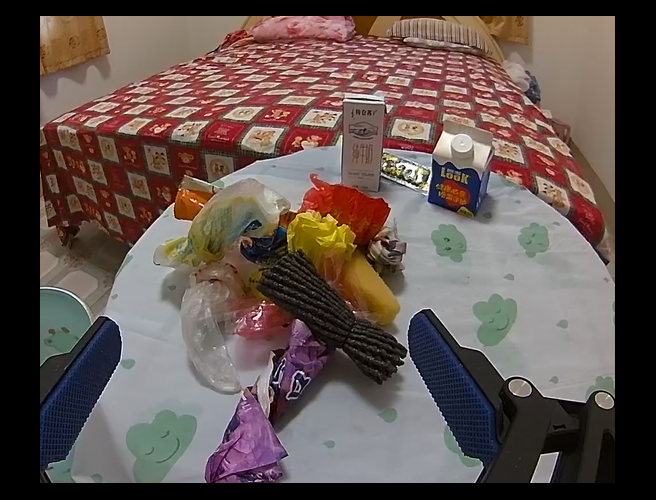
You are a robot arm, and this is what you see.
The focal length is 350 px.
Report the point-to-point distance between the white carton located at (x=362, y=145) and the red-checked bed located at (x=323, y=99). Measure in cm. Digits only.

41.7

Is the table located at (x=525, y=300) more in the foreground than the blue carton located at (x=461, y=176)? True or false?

true

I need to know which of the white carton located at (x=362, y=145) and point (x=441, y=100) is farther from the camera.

point (x=441, y=100)

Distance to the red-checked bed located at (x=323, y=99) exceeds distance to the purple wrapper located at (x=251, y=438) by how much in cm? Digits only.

61.3

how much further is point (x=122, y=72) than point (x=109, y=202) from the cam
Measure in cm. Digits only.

101.2

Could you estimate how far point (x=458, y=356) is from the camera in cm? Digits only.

8.8

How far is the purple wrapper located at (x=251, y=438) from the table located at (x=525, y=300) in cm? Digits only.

29.3

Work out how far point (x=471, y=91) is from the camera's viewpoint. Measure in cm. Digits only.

100.0

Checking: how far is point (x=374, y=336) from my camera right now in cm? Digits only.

25.6

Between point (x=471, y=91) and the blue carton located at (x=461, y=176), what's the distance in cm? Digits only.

76.4

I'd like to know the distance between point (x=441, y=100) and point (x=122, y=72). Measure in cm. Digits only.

222.3

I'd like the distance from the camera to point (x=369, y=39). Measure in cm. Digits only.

199.0

